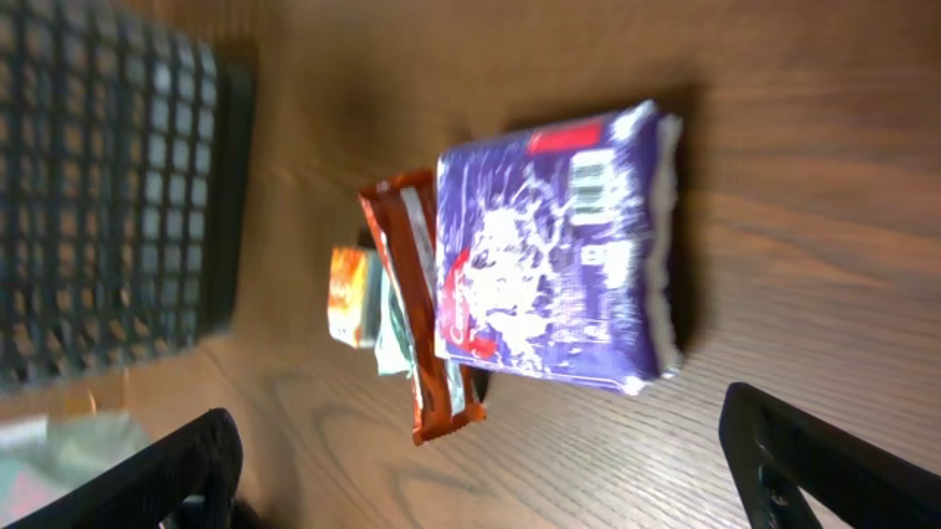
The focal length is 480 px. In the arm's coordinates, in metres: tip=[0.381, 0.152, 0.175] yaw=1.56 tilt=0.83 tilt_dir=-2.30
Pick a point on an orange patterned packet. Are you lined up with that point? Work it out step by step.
Orange patterned packet: at (397, 203)
Spot straight below the gripper: (704, 356)
Error right in the picture ≈ -0.158 m
Error up in the picture ≈ 0.087 m
Picture right, in the arm's axes = (cos(yaw), sin(yaw)) = (cos(1.56), sin(1.56)) = (0.011, 1.000)
Picture up, in the arm's axes = (-sin(yaw), cos(yaw)) = (-1.000, 0.011)
Move = error right * picture right + error up * picture up = -0.158 * (0.011, 1.000) + 0.087 * (-1.000, 0.011) = (-0.089, -0.157) m
New position = tip + move = (0.381, 0.152) + (-0.089, -0.157) = (0.292, -0.005) m
Distance to move = sqrt((-0.089)^2 + (-0.157)^2) = 0.180 m
Lined up (within 0.02 m)? 0.180 >= 0.02, so no
